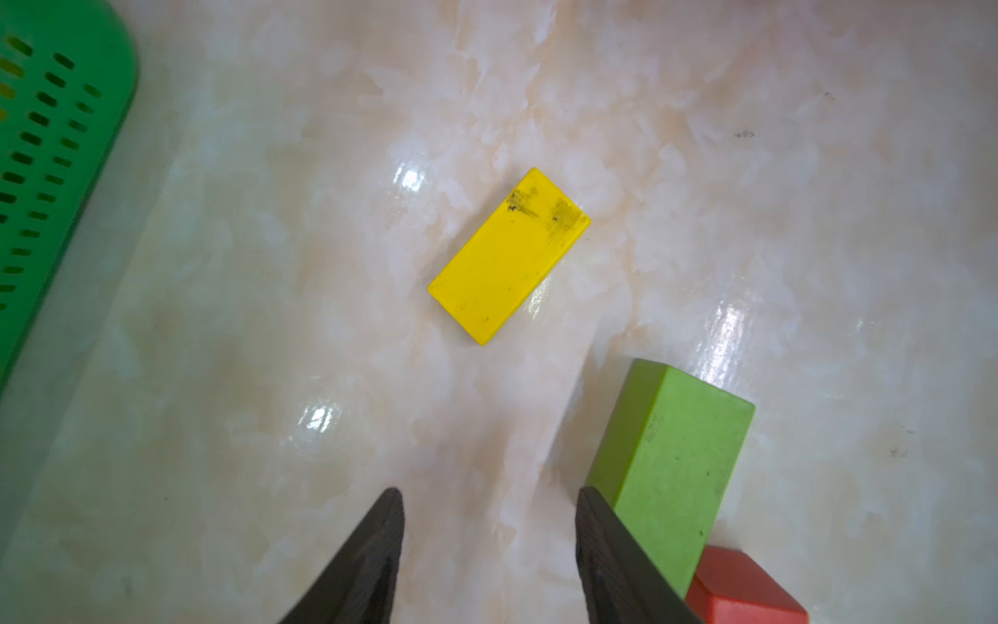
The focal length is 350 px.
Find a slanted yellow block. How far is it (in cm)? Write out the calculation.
Position in the image: (497, 269)
Edges: (454, 318), (563, 194)
Span in the image = √((563 − 454)² + (318 − 194)²) = 165 px
Actual span ≈ 5.9 cm
Depth = focal length × actual span ÷ span in the image = 350 × 5.9 ÷ 165 = 12.5 cm
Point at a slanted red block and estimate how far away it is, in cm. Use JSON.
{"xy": [736, 594], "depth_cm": 10.6}
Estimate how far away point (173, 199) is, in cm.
15.5
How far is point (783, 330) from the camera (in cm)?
13.6
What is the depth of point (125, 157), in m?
0.158
